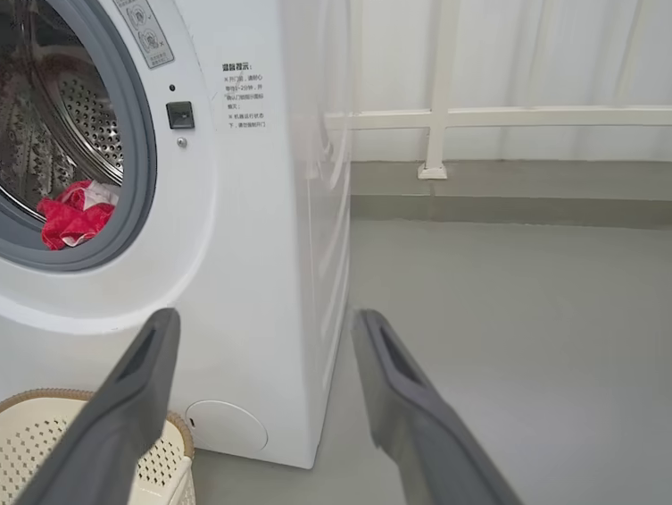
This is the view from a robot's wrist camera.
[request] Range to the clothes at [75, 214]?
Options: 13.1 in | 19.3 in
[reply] 19.3 in
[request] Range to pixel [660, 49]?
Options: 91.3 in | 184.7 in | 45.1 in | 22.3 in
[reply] 45.1 in
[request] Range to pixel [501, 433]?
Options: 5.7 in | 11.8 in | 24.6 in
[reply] 24.6 in
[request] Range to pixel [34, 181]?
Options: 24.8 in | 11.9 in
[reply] 24.8 in
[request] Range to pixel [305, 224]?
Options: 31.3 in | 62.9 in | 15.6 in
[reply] 15.6 in
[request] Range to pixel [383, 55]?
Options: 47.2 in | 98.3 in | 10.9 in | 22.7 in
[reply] 47.2 in
